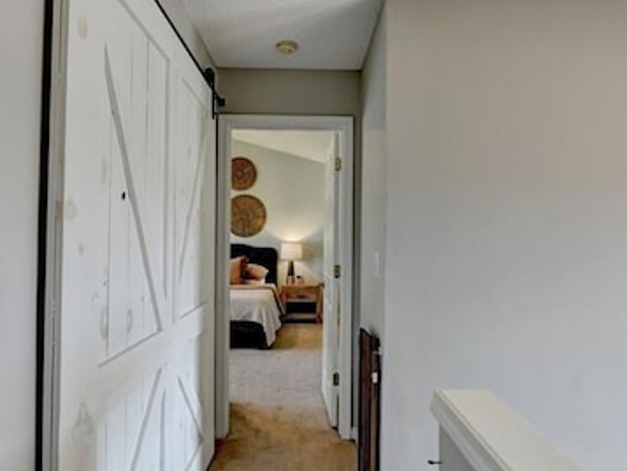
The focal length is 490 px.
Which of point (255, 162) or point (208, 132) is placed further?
point (255, 162)

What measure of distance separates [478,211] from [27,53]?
5.61ft

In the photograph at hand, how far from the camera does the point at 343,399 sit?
10.2 ft

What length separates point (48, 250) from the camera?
3.68 ft

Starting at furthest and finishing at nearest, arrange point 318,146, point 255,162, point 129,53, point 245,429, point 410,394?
point 255,162, point 318,146, point 245,429, point 410,394, point 129,53

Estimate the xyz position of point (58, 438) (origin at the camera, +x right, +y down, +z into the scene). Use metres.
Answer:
(-0.56, 0.45, 1.12)

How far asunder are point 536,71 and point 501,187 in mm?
539

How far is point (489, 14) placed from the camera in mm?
2139

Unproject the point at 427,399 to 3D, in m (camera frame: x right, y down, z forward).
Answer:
(0.50, 0.71, 2.09)

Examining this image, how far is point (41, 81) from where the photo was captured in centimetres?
113

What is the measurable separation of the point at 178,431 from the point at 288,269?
554 cm

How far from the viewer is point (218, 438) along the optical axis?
3084mm

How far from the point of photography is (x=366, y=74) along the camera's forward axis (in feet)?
9.47

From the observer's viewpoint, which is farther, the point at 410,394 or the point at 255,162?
the point at 255,162

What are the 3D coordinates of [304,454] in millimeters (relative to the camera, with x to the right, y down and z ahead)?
(-44, 1291, 2894)

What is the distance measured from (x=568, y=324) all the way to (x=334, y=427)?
69.1 inches

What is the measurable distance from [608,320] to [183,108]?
208 centimetres

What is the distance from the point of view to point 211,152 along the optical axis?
2.83 meters

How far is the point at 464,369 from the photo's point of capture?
82.5 inches

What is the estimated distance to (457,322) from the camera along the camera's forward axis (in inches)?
82.9

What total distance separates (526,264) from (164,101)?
1.64 meters

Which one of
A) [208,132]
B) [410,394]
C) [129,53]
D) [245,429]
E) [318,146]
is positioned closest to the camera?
[129,53]

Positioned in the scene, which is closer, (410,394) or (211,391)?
(410,394)
